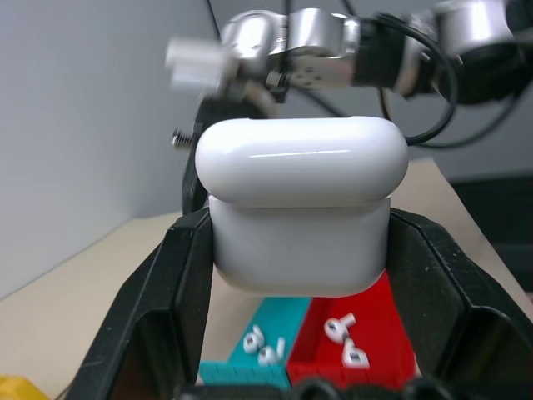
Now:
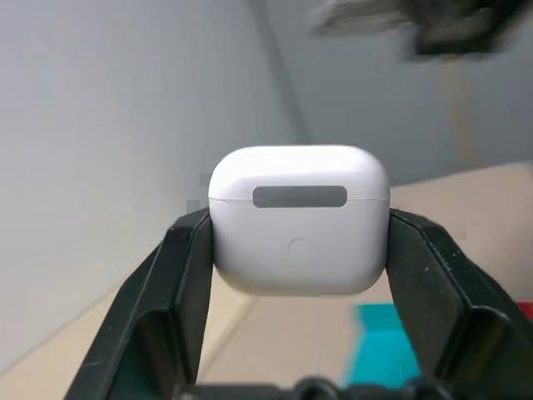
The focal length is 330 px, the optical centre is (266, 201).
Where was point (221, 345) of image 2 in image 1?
hidden
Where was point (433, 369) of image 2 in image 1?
on the gripper
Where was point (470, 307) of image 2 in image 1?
on the gripper
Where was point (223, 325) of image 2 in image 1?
hidden
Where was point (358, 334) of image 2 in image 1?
hidden
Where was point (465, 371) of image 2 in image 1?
on the gripper
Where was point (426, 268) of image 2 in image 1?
on the gripper
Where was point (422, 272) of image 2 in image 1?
on the gripper
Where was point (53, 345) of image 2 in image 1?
out of view
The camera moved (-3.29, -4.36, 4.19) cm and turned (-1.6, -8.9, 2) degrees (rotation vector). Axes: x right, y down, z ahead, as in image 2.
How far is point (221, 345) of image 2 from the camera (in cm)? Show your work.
Same point in image 1: hidden, so can't triangulate
Depth ≈ 39.1 cm
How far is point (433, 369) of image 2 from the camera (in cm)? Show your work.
Same point in image 1: it moves with the camera, so can't triangulate
Depth ≈ 6.8 cm
